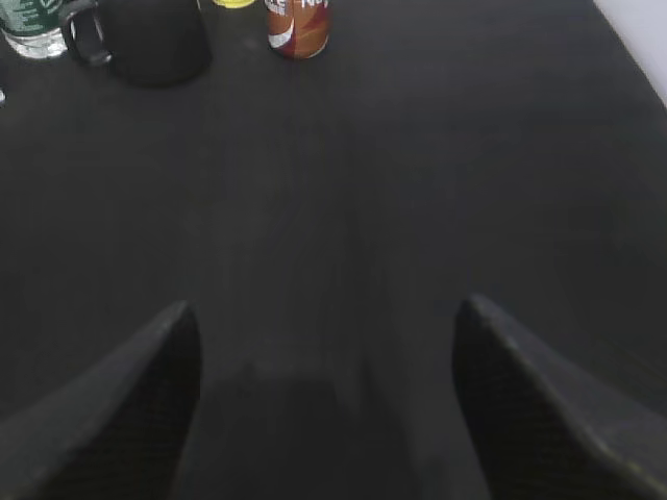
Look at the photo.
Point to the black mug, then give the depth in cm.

(157, 43), 40.9 cm

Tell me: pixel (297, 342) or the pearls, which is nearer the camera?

not in view

